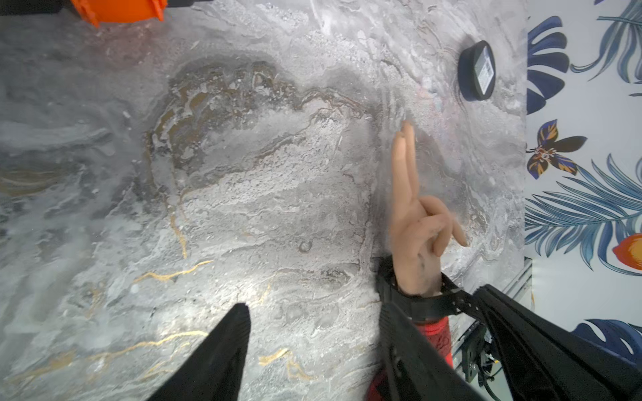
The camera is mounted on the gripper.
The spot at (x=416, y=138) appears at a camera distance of 0.291 m.
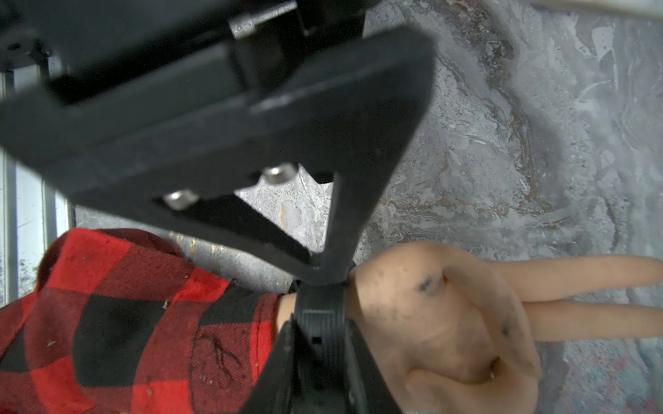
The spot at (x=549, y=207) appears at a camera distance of 0.188 m.
